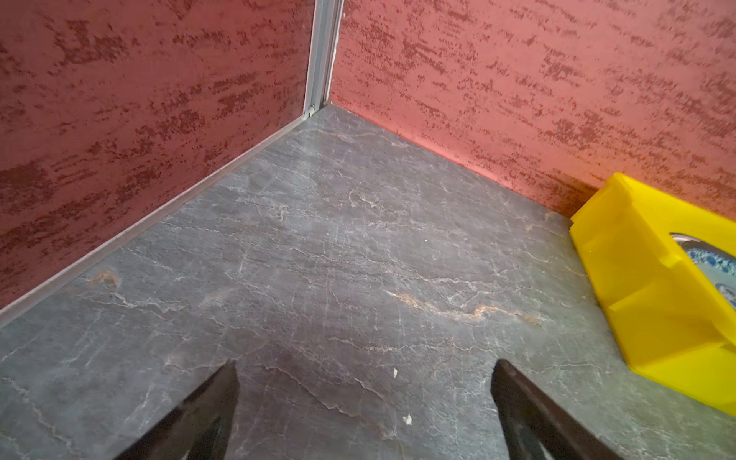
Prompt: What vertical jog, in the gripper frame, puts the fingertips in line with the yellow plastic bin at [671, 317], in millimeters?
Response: Down 94 mm

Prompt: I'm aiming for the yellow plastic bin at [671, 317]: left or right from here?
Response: Right

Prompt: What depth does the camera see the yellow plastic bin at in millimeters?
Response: 246 mm

